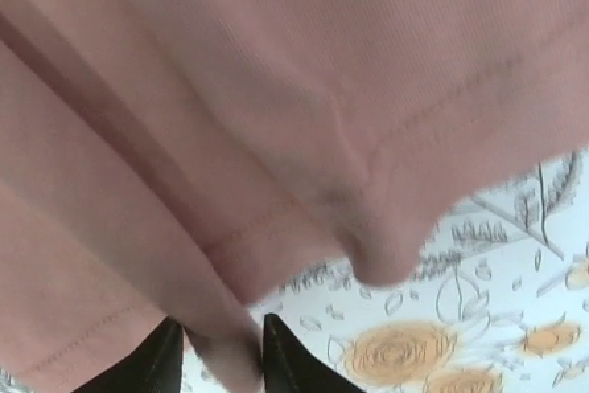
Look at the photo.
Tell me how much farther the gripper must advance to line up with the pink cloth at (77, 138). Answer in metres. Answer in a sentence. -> Along the gripper's pointing direction, the pink cloth at (77, 138) lies ahead of the fingertips by 0.010 metres.
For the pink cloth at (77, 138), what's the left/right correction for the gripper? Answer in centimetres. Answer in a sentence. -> In the left-right direction, the pink cloth at (77, 138) is displaced from the claw by 3.1 centimetres left.
